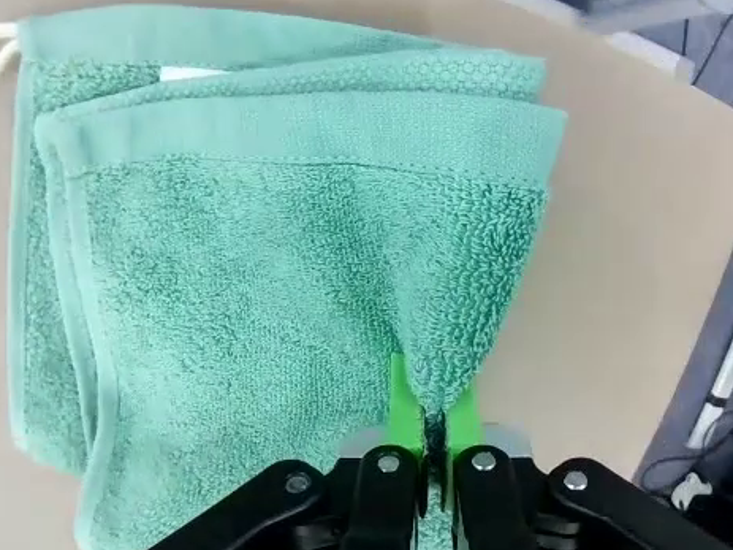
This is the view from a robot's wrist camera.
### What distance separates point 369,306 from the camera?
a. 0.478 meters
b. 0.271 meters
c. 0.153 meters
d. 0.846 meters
c

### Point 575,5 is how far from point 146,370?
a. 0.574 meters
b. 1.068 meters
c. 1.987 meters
b

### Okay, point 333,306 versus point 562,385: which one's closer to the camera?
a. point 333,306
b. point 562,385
a

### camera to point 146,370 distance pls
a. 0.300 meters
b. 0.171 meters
b

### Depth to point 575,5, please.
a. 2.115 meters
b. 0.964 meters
b

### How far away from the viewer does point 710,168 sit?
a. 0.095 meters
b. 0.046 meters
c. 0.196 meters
c

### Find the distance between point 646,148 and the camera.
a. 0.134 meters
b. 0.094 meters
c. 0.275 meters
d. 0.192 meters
d

